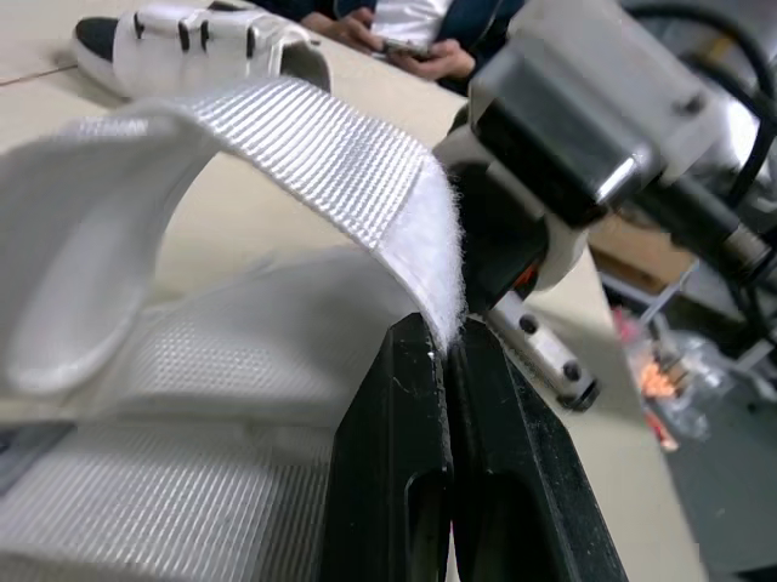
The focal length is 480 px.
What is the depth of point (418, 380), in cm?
6.8
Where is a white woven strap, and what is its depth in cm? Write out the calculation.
Position in the image: (174, 49)
Endpoints: (112, 52), (311, 44)
Apparent size = √((311 - 112)² + (52 - 44)²) = 199 px
Actual size ≈ 12.2 cm
Depth = focal length · actual size / apparent size = 480 · 12.2 / 199 = 29.4 cm
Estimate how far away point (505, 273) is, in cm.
13.0
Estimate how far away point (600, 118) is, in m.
0.093
